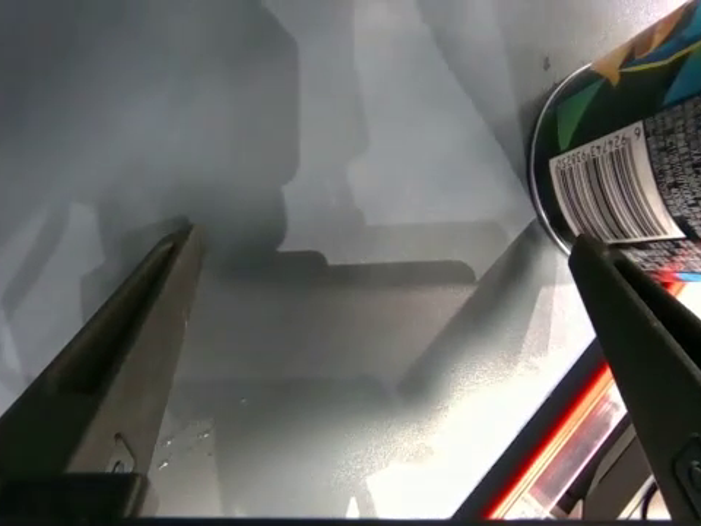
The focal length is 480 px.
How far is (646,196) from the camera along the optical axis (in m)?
0.100

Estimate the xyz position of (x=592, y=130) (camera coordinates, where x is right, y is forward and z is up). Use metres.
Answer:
(0.057, 0.112, 0.031)

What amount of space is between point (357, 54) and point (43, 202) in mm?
91

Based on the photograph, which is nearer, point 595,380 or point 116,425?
point 116,425

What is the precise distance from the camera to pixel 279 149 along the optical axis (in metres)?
0.130

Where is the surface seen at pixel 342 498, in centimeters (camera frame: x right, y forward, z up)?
(-0.2, 13.0, -6.4)

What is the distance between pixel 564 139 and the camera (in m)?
0.123

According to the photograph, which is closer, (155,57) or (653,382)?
(653,382)

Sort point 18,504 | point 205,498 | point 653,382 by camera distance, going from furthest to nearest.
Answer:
point 205,498 → point 653,382 → point 18,504

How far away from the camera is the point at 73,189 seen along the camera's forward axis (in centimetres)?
12.4

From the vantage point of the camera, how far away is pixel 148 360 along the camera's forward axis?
9.3cm

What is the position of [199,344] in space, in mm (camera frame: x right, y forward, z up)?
(-40, 127, -21)

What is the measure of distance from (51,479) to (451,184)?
112 millimetres

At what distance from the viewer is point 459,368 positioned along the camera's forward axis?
0.444 feet

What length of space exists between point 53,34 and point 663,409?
16.4cm

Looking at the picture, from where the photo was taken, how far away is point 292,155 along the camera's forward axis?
131 mm

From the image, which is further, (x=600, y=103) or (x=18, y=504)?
(x=600, y=103)

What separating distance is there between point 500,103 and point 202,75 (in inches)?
3.27

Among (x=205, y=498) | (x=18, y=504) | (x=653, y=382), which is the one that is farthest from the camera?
(x=205, y=498)

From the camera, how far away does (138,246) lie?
0.125 m

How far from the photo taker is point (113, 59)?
126 mm

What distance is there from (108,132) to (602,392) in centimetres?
15.7

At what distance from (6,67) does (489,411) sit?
0.158 meters
